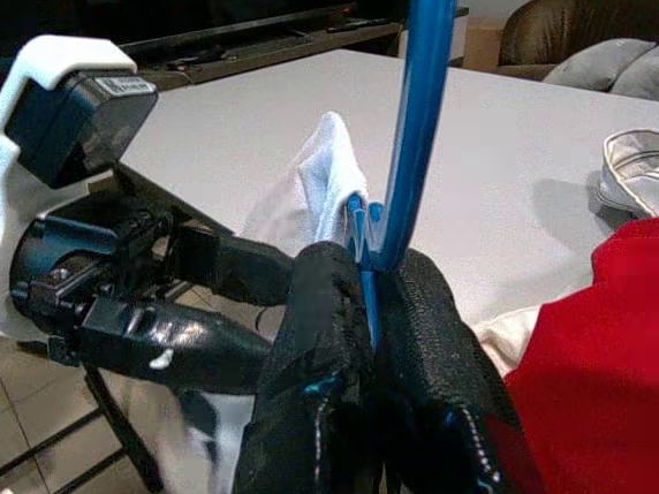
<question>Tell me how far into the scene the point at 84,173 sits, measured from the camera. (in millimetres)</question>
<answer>164 mm</answer>
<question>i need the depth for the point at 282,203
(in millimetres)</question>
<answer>204 mm</answer>
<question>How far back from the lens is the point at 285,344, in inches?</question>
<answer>2.6 in</answer>
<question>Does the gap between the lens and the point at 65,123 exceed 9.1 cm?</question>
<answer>Yes</answer>
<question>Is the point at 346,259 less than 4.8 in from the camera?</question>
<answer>Yes</answer>
